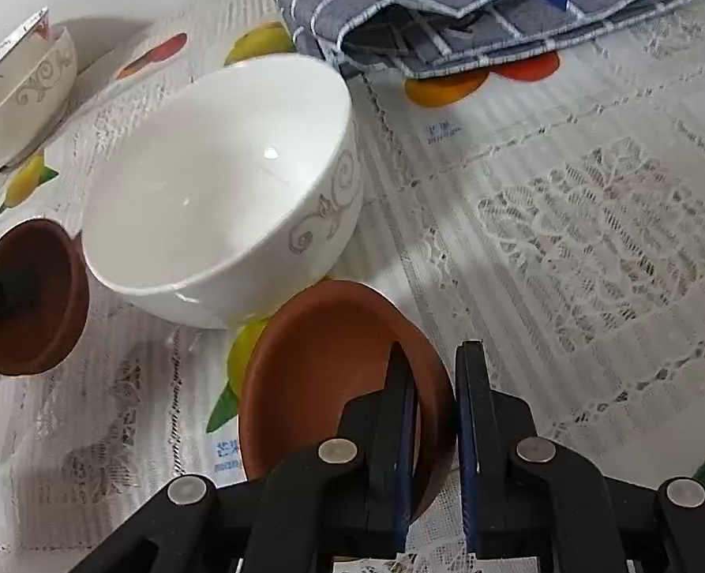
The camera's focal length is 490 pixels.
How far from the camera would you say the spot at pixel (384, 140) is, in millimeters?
Around 229 millimeters.
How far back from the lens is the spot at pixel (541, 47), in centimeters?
Depth: 21.1 centimeters.
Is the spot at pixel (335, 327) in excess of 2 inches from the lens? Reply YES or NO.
YES
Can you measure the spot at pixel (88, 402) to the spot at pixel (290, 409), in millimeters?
roughly 140 millimeters
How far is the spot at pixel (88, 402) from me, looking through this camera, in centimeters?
Approximately 21.2 centimeters.
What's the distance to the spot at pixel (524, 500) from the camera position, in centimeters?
Roughly 7.2 centimeters from the viewpoint.
